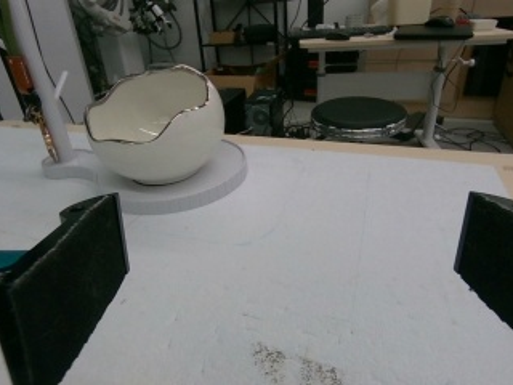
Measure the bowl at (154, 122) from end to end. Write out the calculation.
True span: about 12.6 cm
Opposite edges: (88, 141), (224, 114)
Apparent span = sqrt((224 - 88)^2 + (141 - 114)^2) = 139 px
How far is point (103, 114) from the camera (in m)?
0.353
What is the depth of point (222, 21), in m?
2.957
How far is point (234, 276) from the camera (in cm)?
25.1
